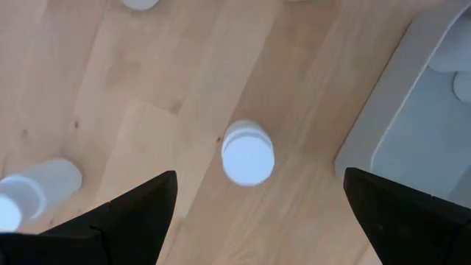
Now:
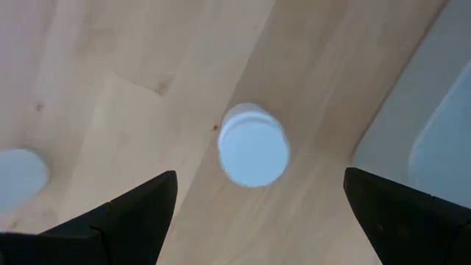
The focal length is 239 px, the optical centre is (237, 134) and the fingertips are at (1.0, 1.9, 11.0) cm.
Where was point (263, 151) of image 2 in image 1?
[255, 157]
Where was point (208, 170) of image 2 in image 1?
[214, 173]
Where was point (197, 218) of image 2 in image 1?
[205, 215]
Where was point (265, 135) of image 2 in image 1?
[256, 145]
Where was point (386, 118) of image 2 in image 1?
[359, 129]
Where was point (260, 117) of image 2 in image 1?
[254, 131]
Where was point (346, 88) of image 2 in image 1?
[326, 105]
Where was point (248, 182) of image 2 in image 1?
[245, 182]
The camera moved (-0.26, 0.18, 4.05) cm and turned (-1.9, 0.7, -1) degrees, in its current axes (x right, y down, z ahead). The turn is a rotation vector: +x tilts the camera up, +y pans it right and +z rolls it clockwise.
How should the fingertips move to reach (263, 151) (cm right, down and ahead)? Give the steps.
Same point in image 1: (255, 157)
Lens distortion: small
Without the rotation = (255, 157) rotated by (1.9, -0.7, 1) degrees = (252, 149)
Shift in x = 252 - 263 = -11 px
Pixels from centre = 252 - 237 = 15 px
Depth = (focal length * move right - pixels from centre * move ahead) / shift = (239 * (-0.26) - 15 * 4.05) / (-11) = (-62.14 - 60.75) / (-11) = -122.89 / (-11) = 11.2 cm
Right of the camera = (x - centre x) * depth / focal length = (263 - 237) * 11.2 / 239 = 1.2 cm
Down from the camera = (y - centre y) * depth / focal length = (151 - 134) * 11.2 / 239 = 0.8 cm
From the fingertips = (right, down, depth) - fingertips = (1.2, 0.8, 11.2) - (1.0, 1.9, 11.0) = (0.2, -1.1, 0.2) cm
Between the fingers? maybe
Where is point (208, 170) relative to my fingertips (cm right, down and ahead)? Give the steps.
Same point in image 1: (214, 173)
Lens distortion: small
Without the rotation = (214, 173) rotated by (1.9, -0.7, 1) degrees = (211, 165)
Shift in y = 165 - 170 = -5 px, too small to triangulate
Depth ≈ 19.9 cm
Right of the camera = (x - centre x) * depth / focal length = (208 - 237) * 19.9 / 239 = -2.4 cm
Down from the camera = (y - centre y) * depth / focal length = (170 - 134) * 19.9 / 239 = 3.0 cm
From the fingertips = (right, down, depth) - fingertips = (-2.4, 3.0, 19.9) - (1.0, 1.9, 11.0) = (-3.4, 1.1, 8.9) cm
Between the fingers? no
